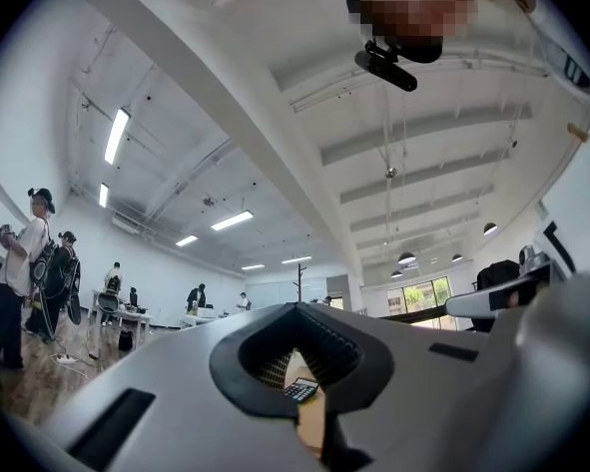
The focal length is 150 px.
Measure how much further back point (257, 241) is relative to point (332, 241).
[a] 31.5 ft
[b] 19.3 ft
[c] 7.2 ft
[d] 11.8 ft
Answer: d
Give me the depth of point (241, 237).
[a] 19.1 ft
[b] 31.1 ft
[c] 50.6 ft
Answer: a
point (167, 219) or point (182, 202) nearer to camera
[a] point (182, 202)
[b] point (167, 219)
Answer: a
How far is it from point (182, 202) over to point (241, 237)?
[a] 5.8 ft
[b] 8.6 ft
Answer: b
